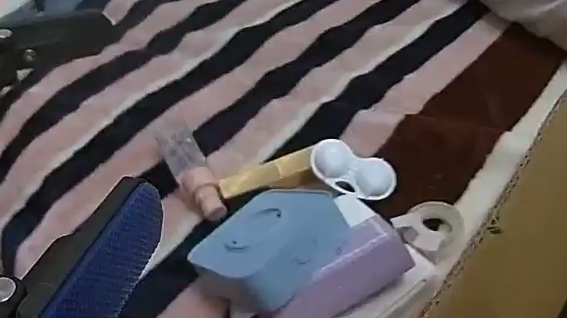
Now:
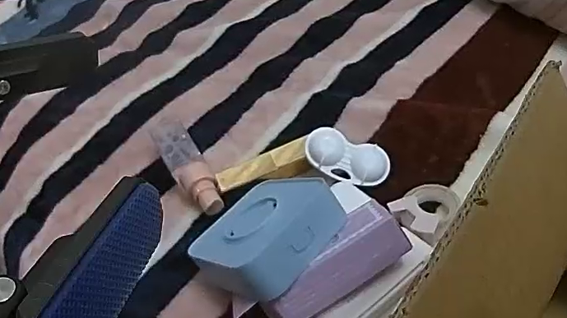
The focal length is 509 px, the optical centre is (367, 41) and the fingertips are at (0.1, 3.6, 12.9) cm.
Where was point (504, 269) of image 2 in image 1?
[512, 296]
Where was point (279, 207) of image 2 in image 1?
[283, 218]
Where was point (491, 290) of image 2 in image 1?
[498, 316]
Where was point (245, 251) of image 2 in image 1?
[248, 262]
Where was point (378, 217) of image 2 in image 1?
[382, 233]
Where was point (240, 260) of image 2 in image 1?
[243, 270]
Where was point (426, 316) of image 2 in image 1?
out of view
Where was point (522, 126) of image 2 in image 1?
[538, 155]
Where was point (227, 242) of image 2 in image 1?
[229, 251]
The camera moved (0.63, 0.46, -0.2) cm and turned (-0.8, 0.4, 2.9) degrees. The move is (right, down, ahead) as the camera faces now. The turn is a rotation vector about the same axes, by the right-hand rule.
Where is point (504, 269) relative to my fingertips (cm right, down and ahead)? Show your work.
In image 1: (512, 296)
Lens distortion: too large to triangulate
Estimated depth ≈ 15.7 cm
Right of the camera ≈ 4.7 cm
Down from the camera ≈ 7.8 cm
Offset = (right, down, depth) − fingertips = (4.7, 7.8, 15.7) − (0.1, 3.6, 12.9) = (4.6, 4.2, 2.8) cm
Between the fingers? no
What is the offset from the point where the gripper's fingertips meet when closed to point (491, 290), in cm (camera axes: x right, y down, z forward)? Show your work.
In image 1: (498, 316)
Lens distortion: too large to triangulate
Estimated depth ≈ 15.1 cm
Right of the camera ≈ 4.1 cm
Down from the camera ≈ 8.3 cm
Offset = (right, down, depth) − fingertips = (4.1, 8.3, 15.1) − (0.1, 3.6, 12.9) = (4.0, 4.7, 2.2) cm
Between the fingers? no
